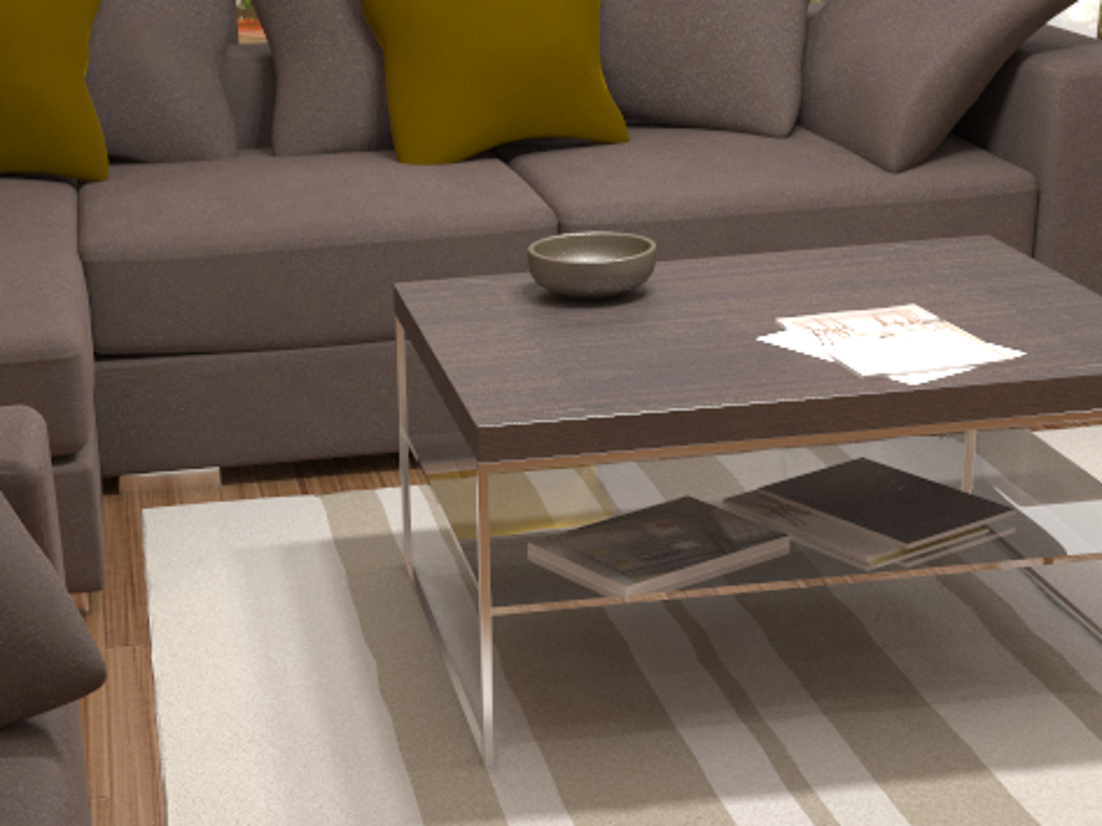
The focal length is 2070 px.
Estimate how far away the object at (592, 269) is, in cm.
359.0
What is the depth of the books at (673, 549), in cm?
328.1
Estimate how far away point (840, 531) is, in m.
3.348
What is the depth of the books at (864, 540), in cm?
334.8
